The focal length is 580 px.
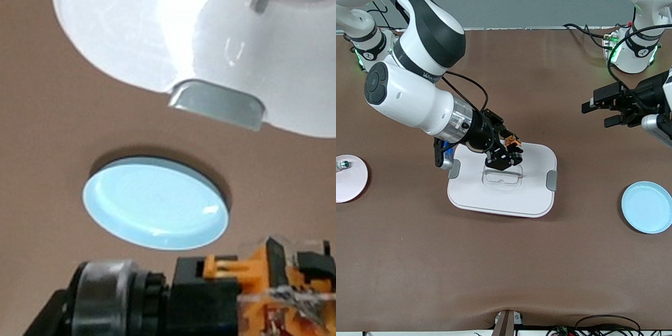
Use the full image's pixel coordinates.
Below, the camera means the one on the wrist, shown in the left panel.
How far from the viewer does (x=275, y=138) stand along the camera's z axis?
2.035ft

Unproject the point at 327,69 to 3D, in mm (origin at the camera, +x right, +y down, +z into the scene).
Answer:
(98, -60, 339)

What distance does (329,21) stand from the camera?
31.4cm

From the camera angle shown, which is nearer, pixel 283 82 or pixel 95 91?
pixel 283 82

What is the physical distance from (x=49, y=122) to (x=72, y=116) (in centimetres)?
3.1

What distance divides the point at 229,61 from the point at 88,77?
283 mm

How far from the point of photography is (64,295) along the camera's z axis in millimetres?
157

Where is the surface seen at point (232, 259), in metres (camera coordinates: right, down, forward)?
(0.018, 0.024, 0.158)

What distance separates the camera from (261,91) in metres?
0.365

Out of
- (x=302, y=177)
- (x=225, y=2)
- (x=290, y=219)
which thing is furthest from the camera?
(x=290, y=219)

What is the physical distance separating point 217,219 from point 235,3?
45.2cm

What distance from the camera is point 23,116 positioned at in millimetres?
678

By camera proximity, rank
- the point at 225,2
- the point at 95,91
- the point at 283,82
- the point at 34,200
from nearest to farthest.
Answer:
1. the point at 225,2
2. the point at 283,82
3. the point at 95,91
4. the point at 34,200

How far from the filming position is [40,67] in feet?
2.000

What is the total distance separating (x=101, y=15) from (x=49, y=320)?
0.782ft

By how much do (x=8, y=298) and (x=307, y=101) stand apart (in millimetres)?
834

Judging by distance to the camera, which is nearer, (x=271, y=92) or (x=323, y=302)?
(x=323, y=302)

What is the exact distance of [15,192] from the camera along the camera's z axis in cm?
80.2

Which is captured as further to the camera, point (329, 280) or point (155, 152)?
point (155, 152)

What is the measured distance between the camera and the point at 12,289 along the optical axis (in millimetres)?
1033

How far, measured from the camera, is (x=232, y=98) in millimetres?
375

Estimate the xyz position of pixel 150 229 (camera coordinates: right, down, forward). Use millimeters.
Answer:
(-20, 81, 800)

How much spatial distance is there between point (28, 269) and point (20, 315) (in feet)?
0.614
